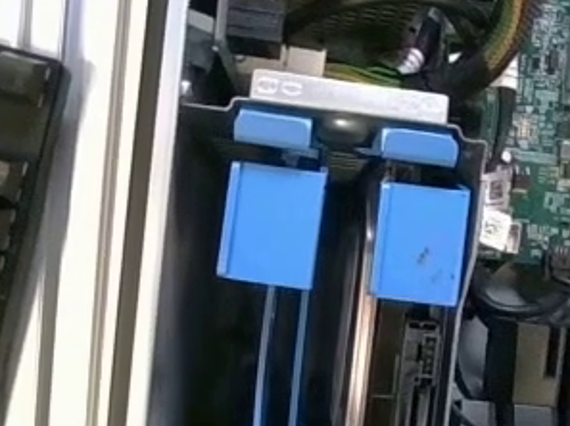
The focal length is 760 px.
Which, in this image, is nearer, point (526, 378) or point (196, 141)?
point (196, 141)

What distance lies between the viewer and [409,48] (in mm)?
317

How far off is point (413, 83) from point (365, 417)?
0.368ft

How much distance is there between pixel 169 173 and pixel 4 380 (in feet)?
0.69

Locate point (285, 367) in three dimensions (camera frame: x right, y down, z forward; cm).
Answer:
(0.0, 4.3, 20.7)

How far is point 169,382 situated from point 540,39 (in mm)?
207

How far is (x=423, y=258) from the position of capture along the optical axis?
0.558 feet

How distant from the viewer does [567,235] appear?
30.7 cm

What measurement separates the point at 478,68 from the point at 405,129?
8.1cm

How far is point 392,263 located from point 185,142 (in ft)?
0.18

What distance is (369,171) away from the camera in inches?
7.49

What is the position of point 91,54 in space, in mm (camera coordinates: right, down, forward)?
(-81, -66, 338)

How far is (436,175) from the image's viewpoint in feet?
0.59

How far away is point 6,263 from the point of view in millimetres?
309

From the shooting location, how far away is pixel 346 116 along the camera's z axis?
17.4cm

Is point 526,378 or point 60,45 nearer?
point 526,378

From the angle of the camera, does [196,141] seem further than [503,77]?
No

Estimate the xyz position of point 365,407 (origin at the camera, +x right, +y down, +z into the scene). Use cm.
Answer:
(1.9, 4.6, 17.5)

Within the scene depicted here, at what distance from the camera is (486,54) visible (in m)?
0.24

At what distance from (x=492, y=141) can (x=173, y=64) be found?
0.14 metres

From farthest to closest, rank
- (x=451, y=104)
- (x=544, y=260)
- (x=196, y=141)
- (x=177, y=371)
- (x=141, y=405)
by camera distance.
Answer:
(x=544, y=260)
(x=451, y=104)
(x=177, y=371)
(x=196, y=141)
(x=141, y=405)

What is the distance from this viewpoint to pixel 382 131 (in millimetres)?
174

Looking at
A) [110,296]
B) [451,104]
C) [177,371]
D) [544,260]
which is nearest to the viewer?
[177,371]
